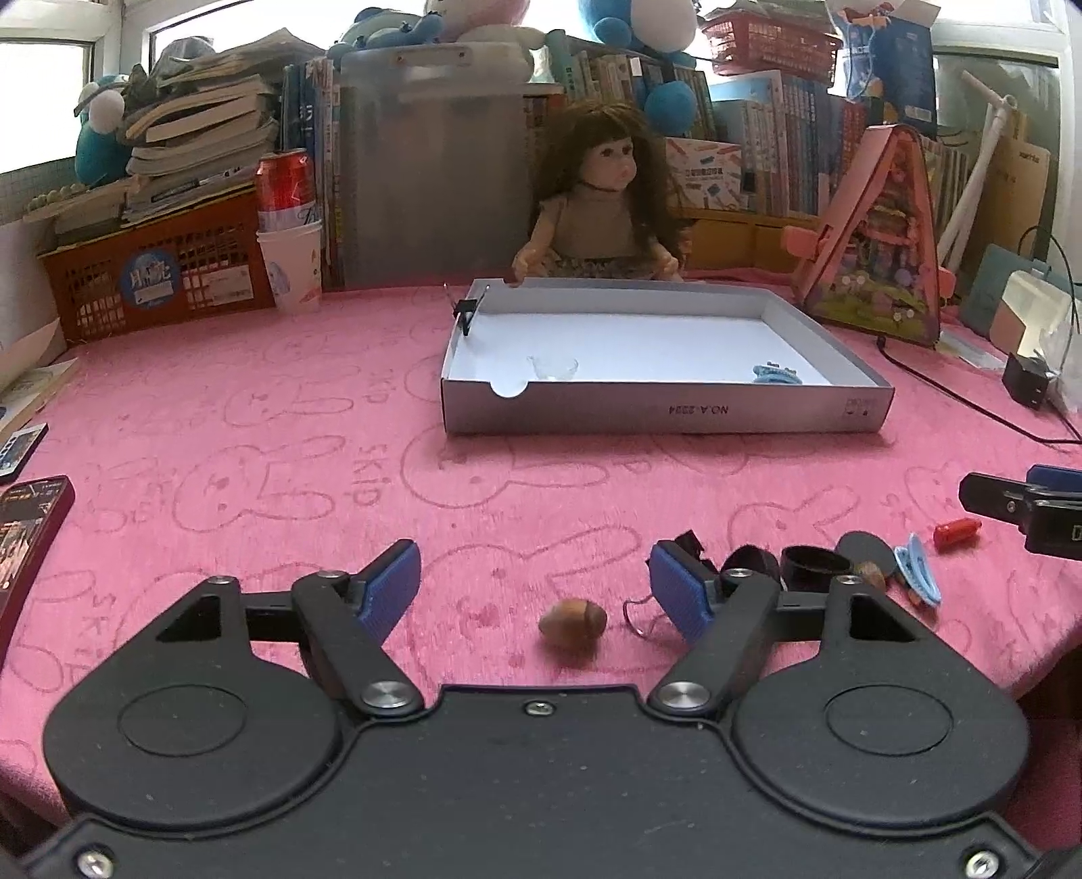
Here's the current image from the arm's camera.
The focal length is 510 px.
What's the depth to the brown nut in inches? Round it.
6in
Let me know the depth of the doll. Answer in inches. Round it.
20in
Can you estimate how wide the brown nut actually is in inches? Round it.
1in
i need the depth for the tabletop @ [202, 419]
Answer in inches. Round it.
12in
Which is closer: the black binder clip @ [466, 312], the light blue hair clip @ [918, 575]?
The light blue hair clip
